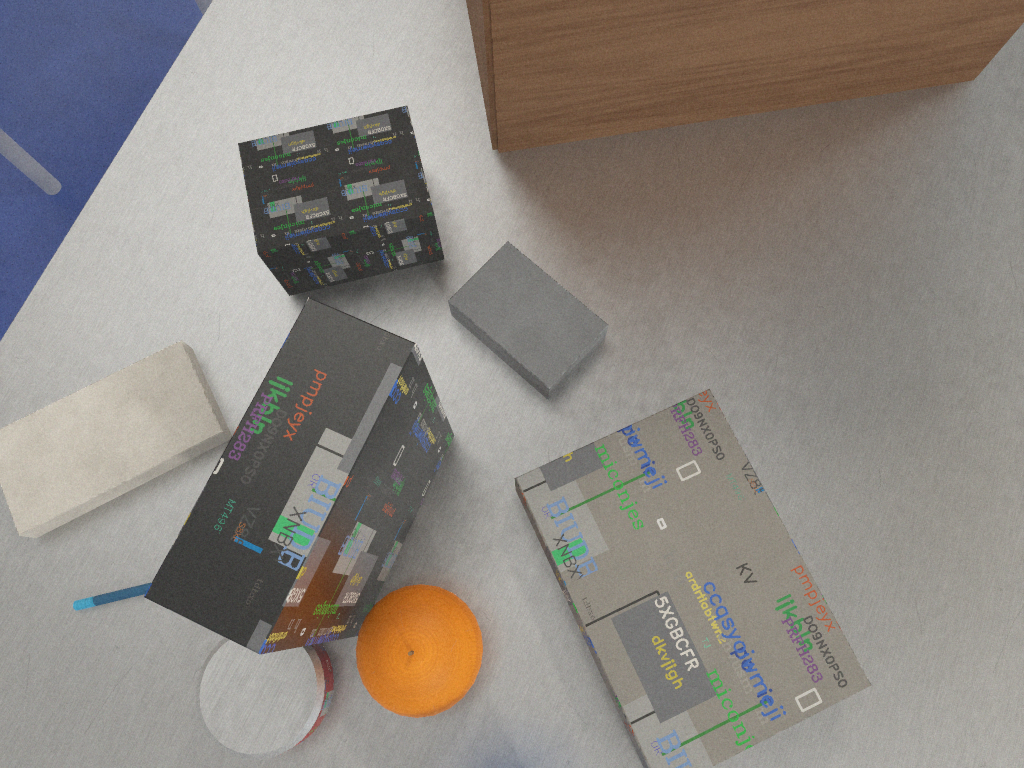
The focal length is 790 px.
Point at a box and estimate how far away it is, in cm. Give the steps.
Location: (528, 319)
Opposite edges: (476, 273), (580, 364)
Size in pixels = sqrt((580 - 476)^2 + (364 - 273)^2) = 138 px
Real size ≈ 10.5 cm
Depth = focal length * real size / size in pixels = 790 * 10.5 / 138 = 60.1 cm
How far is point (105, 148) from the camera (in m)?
1.366
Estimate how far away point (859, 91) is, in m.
0.664
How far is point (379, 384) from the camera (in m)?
0.382
